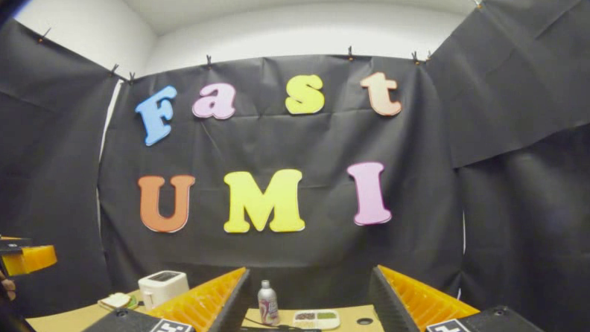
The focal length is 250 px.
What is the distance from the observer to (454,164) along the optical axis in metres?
0.978

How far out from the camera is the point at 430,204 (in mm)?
951

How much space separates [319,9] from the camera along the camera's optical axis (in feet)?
7.153

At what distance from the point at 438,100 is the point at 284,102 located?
843mm

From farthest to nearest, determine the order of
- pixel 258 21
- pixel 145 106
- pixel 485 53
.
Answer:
pixel 258 21, pixel 145 106, pixel 485 53

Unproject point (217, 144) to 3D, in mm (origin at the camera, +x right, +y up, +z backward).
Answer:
(-389, 127, -1145)

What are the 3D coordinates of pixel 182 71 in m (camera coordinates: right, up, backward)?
(-0.724, 0.697, -1.300)

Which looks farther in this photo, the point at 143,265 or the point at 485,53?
the point at 143,265

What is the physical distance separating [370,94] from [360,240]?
2.748ft

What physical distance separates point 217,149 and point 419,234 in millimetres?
1059

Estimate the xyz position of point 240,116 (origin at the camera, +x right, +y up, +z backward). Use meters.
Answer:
(-0.282, 0.290, -1.185)

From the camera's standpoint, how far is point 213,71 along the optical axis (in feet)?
4.227

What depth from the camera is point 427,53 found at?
1228 millimetres

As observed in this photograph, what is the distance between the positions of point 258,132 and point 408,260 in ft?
3.233

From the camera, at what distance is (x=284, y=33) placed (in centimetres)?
207.4

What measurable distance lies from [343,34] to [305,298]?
243.0 centimetres

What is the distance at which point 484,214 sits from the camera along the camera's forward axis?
2.473ft

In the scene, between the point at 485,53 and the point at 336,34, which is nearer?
the point at 485,53

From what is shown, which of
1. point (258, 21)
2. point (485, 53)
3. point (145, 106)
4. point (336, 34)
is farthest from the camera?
point (258, 21)

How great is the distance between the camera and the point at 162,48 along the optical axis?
2305mm

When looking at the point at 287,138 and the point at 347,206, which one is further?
the point at 287,138

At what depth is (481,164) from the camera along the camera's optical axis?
2.601ft

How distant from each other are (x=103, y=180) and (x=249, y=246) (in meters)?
0.980
